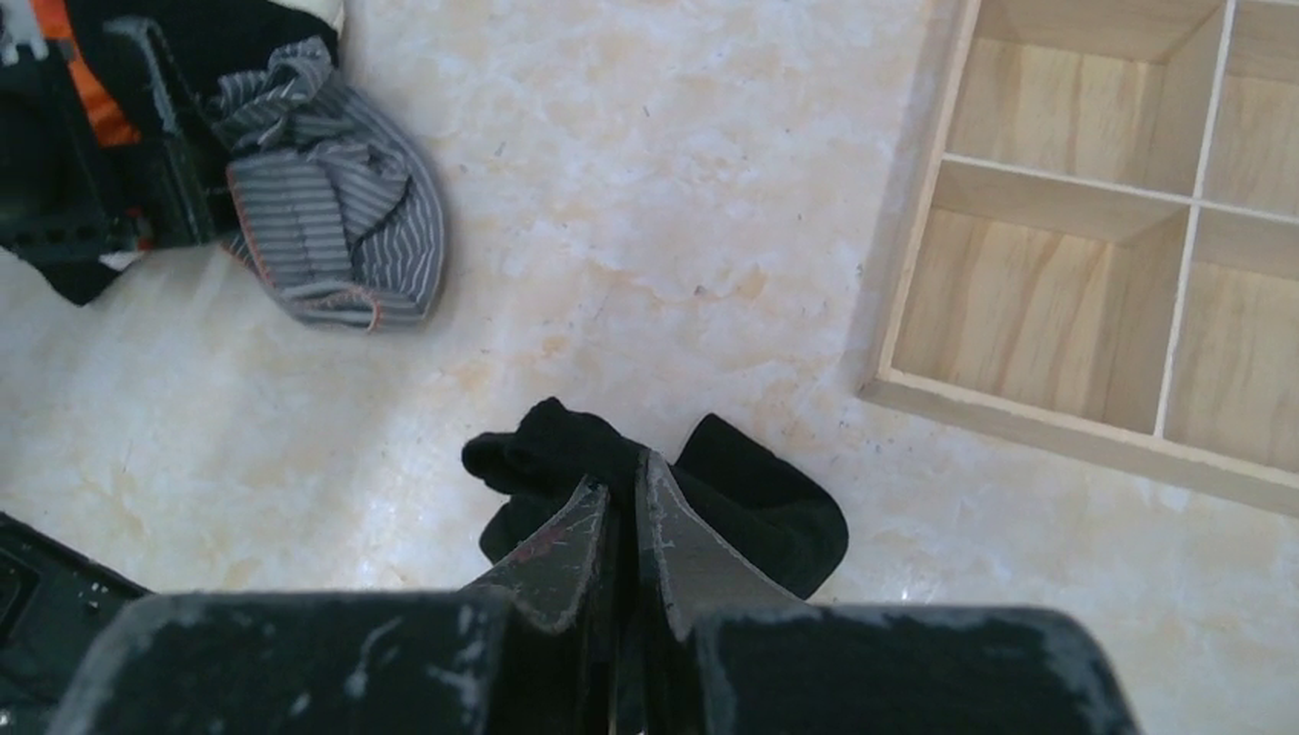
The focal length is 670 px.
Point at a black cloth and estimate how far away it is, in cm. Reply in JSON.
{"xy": [222, 34], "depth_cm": 39.2}
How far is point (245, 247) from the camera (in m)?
0.353
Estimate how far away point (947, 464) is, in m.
0.322
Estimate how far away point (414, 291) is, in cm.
36.0
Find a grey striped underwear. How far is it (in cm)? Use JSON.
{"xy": [340, 244], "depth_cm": 35.9}
